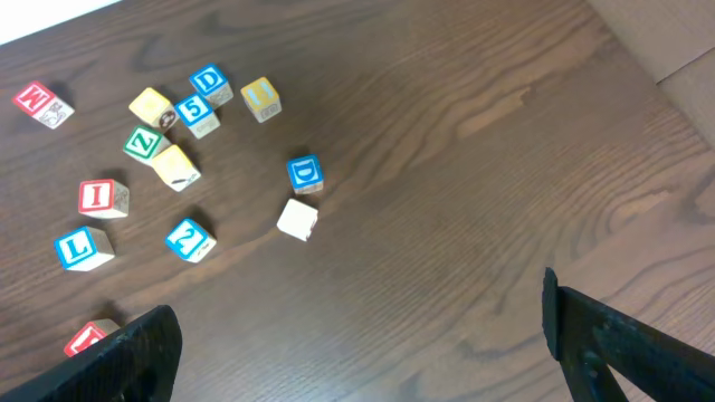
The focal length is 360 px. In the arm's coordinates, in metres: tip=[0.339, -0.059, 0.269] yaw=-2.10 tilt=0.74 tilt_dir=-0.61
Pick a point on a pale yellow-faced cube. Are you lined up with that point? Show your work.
Pale yellow-faced cube: at (261, 99)
Going straight down, the gripper lands at: (332, 319)
Error right in the picture ≈ -0.084 m
Error up in the picture ≈ 0.224 m
Picture right, in the arm's axes = (cos(yaw), sin(yaw)) = (cos(-2.10), sin(-2.10)) = (-0.505, -0.863)
Picture up, in the arm's axes = (-sin(yaw), cos(yaw)) = (0.863, -0.505)
Move = error right · picture right + error up · picture up = -0.084 · (-0.505, -0.863) + 0.224 · (0.863, -0.505) = (0.236, -0.041) m
New position = tip + move = (0.339, -0.059) + (0.236, -0.041) = (0.575, -0.100) m
Length of the move = √(0.236² + (-0.041)²) = 0.240 m
Lined up (within 0.02 m)? 0.240 ≥ 0.02, so no
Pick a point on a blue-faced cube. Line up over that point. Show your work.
Blue-faced cube: at (190, 240)
Going straight down, the gripper lands at: (332, 319)
Error right in the picture ≈ -0.138 m
Error up in the picture ≈ 0.070 m
Picture right, in the arm's axes = (cos(yaw), sin(yaw)) = (cos(-2.10), sin(-2.10)) = (-0.505, -0.863)
Picture up, in the arm's axes = (-sin(yaw), cos(yaw)) = (0.863, -0.505)
Move = error right · picture right + error up · picture up = -0.138 · (-0.505, -0.863) + 0.070 · (0.863, -0.505) = (0.130, 0.084) m
New position = tip + move = (0.339, -0.059) + (0.130, 0.084) = (0.469, 0.025) m
Length of the move = √(0.130² + 0.084²) = 0.155 m
Lined up before the move (within 0.02 m)? 0.155 ≥ 0.02, so no
